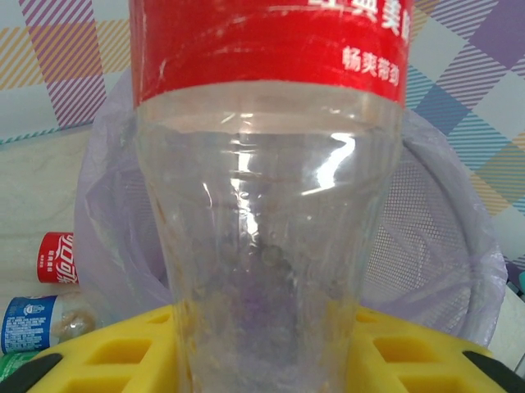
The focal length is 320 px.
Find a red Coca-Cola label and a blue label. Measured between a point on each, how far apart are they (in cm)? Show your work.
Red Coca-Cola label: pixel (57, 258), depth ≈ 36.6 cm
Blue label: pixel (29, 324), depth ≈ 32.1 cm
Offset in the image plane ≈ 5.8 cm
Depth offset = 36.6 − 32.1 = 4.5 cm
Total distance = √(offset in the image plane² + depth offset²) = √(5.8² + 4.5²) = 7.3 cm
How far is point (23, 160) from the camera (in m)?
0.49
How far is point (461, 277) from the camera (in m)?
0.23
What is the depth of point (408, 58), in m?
0.66
